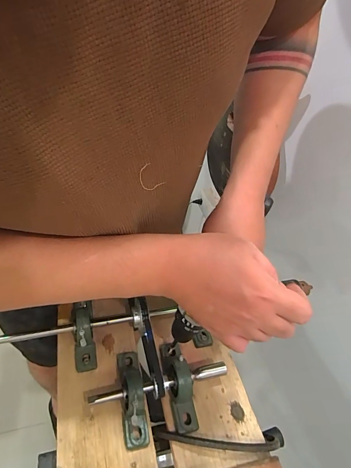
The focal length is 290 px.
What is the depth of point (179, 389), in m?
0.415
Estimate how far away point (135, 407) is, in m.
0.401
